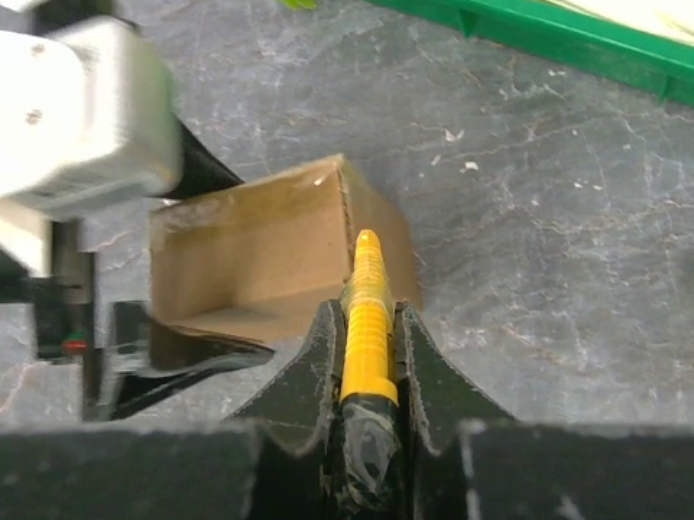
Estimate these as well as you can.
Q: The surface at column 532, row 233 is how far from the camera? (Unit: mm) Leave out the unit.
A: 320
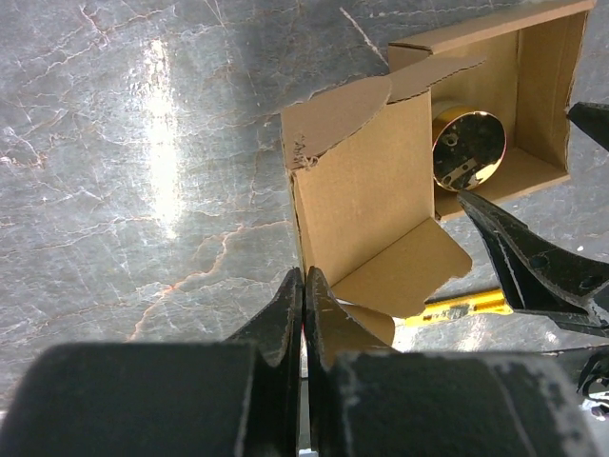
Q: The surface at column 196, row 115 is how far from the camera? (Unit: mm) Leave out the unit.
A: 245
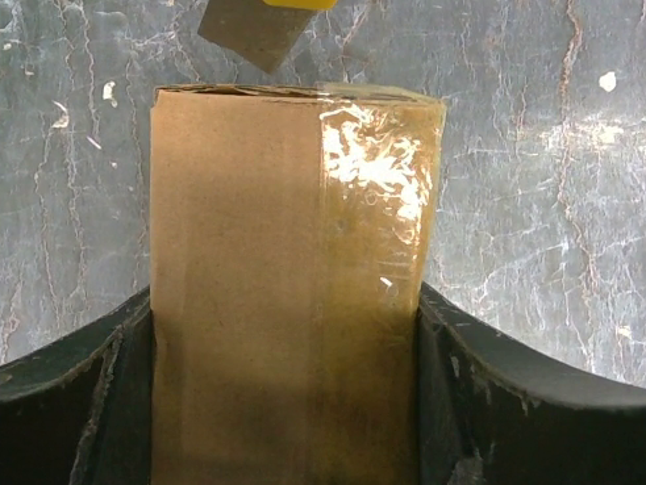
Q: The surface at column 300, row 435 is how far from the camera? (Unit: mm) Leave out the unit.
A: 111
